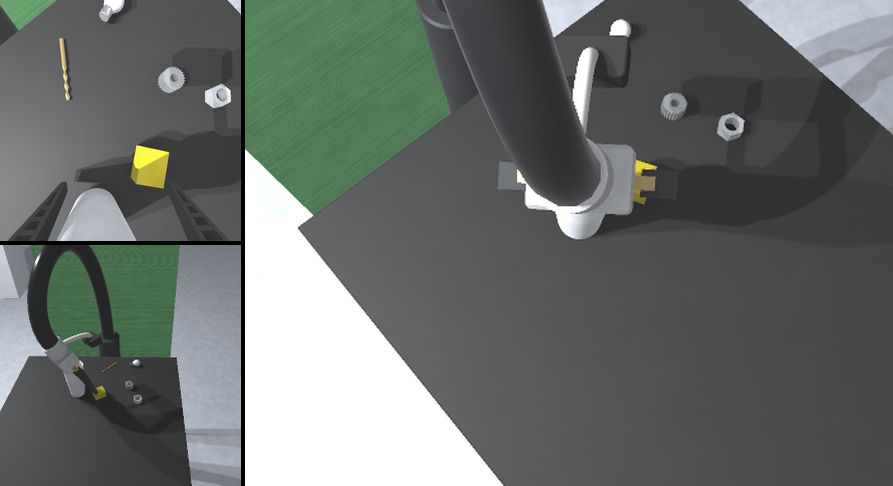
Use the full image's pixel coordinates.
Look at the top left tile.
Q1. The gear at (167,81) vs the spot at (189,62), which is nearer the lens?
[A] the gear at (167,81)
[B] the spot at (189,62)
A1. A

Q2. How much more distant than the spot at (76,119) is the nut at (221,94)?
[A] 3.1 centimeters
[B] 2.0 centimeters
[C] 1.3 centimeters
A2. A

Q3. The spot at (240,219) — depth?
[A] 33.4 centimeters
[B] 18.1 centimeters
A3. B

Q4. Estimate how far from the lens the bulb at (110,8) is.
[A] 15.8 centimeters
[B] 46.1 centimeters
[C] 78.8 centimeters
[D] 27.0 centimeters
A4. A

Q5. Is distance camera to the block at (149,167) smaller than 20 centimeters?
[A] Yes
[B] No
A5. A

